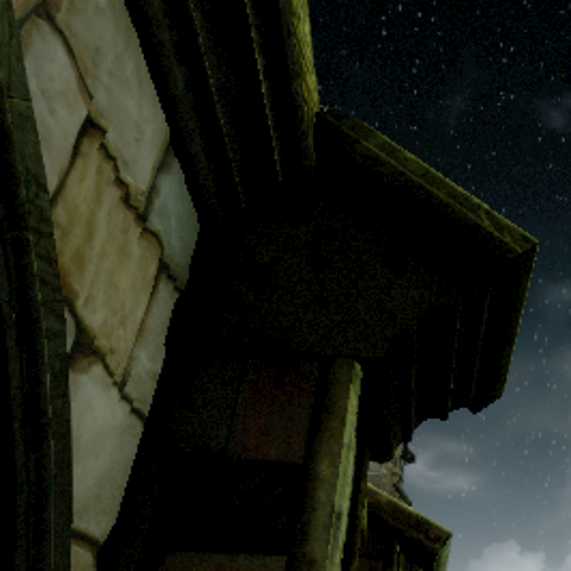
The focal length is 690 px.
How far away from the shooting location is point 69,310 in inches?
49.1

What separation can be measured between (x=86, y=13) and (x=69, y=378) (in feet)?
1.96

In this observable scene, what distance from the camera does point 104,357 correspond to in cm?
135

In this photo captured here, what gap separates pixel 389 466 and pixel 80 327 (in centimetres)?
3469

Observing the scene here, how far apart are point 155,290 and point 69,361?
376 mm

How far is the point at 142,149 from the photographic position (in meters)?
1.52

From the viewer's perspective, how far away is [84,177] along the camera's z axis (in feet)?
4.28

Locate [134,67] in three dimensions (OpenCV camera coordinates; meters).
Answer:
(-0.26, -0.39, 1.49)

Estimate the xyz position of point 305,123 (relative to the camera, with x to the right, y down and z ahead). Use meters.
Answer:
(0.07, -0.38, 1.84)

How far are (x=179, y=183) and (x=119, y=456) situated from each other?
65 centimetres

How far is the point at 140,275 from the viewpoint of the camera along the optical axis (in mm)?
1506

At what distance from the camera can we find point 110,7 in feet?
4.62

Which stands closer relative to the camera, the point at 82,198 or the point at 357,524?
the point at 82,198

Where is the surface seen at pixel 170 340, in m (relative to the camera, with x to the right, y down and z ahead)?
(-0.24, 0.14, 1.63)

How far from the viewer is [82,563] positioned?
1.25m

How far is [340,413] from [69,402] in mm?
544

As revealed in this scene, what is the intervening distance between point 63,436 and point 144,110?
70 cm

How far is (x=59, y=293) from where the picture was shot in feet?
3.74

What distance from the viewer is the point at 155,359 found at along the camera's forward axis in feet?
5.18
